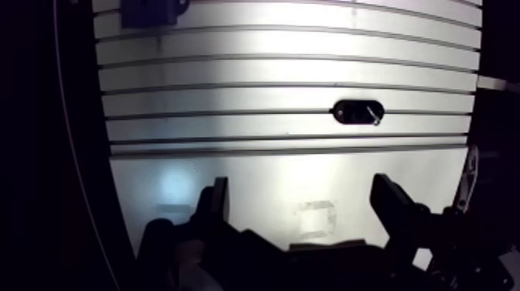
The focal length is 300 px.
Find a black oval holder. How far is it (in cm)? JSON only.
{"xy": [357, 112], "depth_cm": 52.2}
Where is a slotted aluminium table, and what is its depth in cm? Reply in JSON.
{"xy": [255, 73], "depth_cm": 50.4}
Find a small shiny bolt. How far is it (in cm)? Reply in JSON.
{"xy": [374, 117], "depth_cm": 51.5}
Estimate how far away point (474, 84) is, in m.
0.515
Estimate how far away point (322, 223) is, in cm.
61.7
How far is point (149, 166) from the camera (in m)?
0.550
